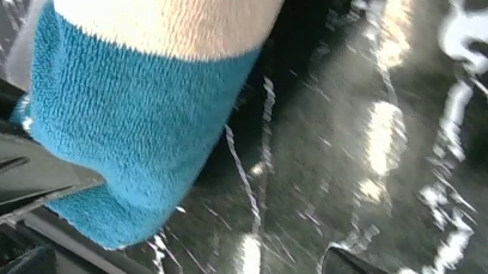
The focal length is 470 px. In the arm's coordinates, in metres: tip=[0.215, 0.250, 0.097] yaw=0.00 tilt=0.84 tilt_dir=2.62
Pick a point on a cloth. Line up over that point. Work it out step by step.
Cloth: pixel (156, 22)
Where the gripper would land: (327, 174)
Error right in the image: about -0.029 m
Error up in the image: about 0.067 m
Image right, in the arm's axes = (cos(yaw), sin(yaw)) = (cos(0.00), sin(0.00)) = (1.000, 0.000)
Image up, in the arm's axes = (-sin(yaw), cos(yaw)) = (0.000, 1.000)
Move = error right * image right + error up * image up = -0.029 * (1.000, 0.000) + 0.067 * (0.000, 1.000) = (-0.029, 0.067) m
Target = tip + move = (0.215, 0.250) + (-0.029, 0.067) = (0.186, 0.317) m
Length of the move = sqrt((-0.029)^2 + 0.067^2) = 0.073 m
Lined up before moving (within 0.02 m)? 0.073 >= 0.02, so no
